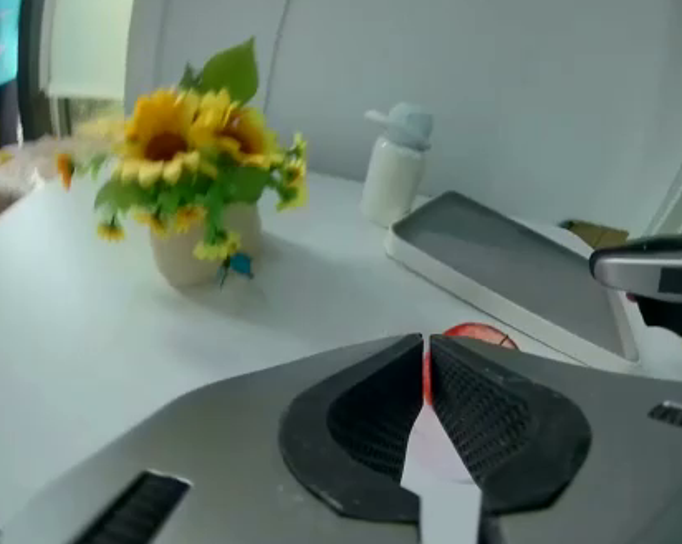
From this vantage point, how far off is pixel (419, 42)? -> ~14.6 inches
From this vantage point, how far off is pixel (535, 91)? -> ~15.5 inches
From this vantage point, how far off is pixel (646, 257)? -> ~3.6 inches
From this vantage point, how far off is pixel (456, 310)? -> ~10.8 inches
